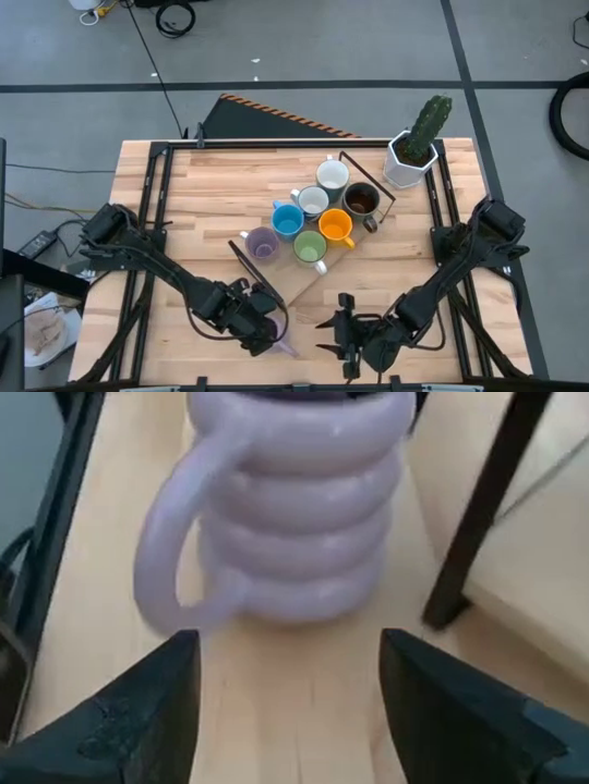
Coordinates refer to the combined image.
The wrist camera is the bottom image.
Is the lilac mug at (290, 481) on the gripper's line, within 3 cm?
yes

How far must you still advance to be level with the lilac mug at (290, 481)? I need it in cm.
approximately 8.8 cm

